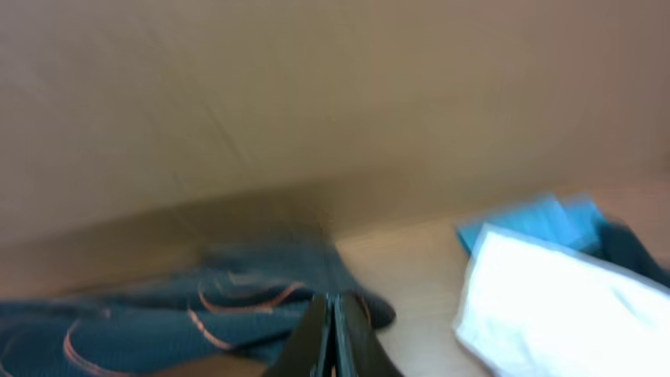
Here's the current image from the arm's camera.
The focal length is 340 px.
**Question:** The point at (619,280) — depth?
**Answer:** about 44.0 cm

**Question:** Depth reading at the point at (37,19)?
**Answer:** about 29.7 cm

**Question:** Is the point at (83,96) nearer than 70 cm to the camera or not?
**Answer:** yep

